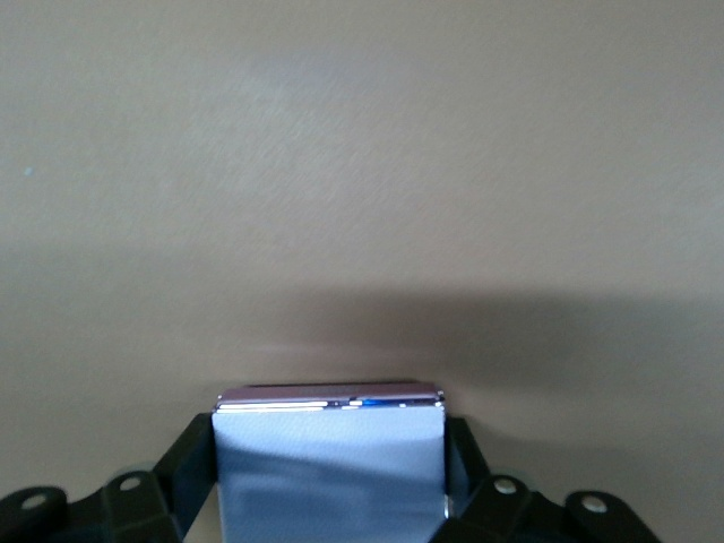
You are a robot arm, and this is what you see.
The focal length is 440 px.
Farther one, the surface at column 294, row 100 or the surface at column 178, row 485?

surface at column 294, row 100

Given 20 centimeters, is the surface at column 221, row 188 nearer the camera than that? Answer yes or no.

Yes.

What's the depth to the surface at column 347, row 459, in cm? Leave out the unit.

13.7

